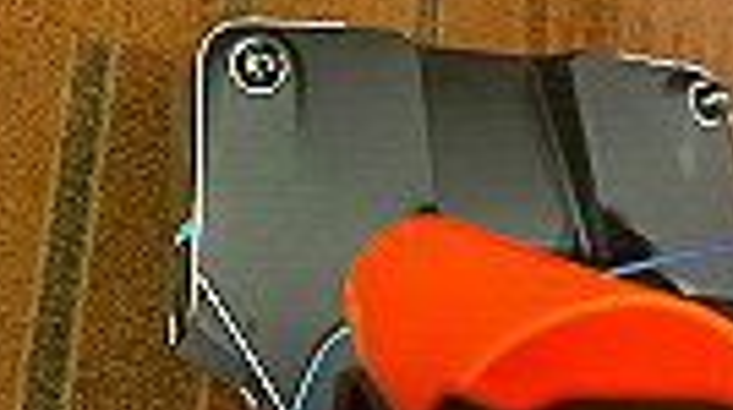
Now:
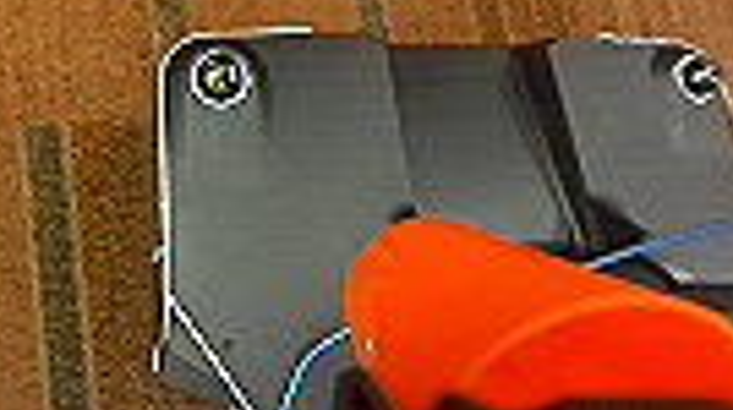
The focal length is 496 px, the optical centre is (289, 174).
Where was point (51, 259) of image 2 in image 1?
[73, 167]
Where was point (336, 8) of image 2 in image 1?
[396, 3]
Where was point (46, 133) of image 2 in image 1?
[97, 49]
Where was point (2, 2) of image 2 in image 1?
out of view
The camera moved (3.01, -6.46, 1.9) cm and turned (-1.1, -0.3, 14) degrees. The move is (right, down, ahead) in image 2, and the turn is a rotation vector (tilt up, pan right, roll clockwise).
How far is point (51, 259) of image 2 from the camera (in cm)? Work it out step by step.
Match in image 1: (73, 167)
Lens distortion: small
With the camera's turn undone = (73, 167) rotated by (1.1, 0.3, -14) degrees = (80, 210)
Disparity in y = 210 - 259 = -49 px
Pixels from centre = 210 - 174 = 36 px
Depth = (focal length · move down - pixels from centre · move ahead) / disparity = (496 · (-6.46) - 36 · 1.9) / (-49) = (-3204.16 - 68.4) / (-49) = -3272.56 / (-49) = 66.8 cm
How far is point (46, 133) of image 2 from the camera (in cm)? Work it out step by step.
Match in image 1: (97, 49)
Lens distortion: small
With the camera's turn undone = (97, 49) rotated by (1.1, 0.3, -14) degrees = (73, 89)
Disparity in y = 89 - 133 = -44 px
Pixels from centre = 89 - 174 = -85 px
Depth = (focal length · move down - pixels from centre · move ahead) / disparity = (496 · (-6.46) - (-85) · 1.9) / (-44) = (-3204.16 - (-161.5)) / (-44) = -3042.66 / (-44) = 69.2 cm
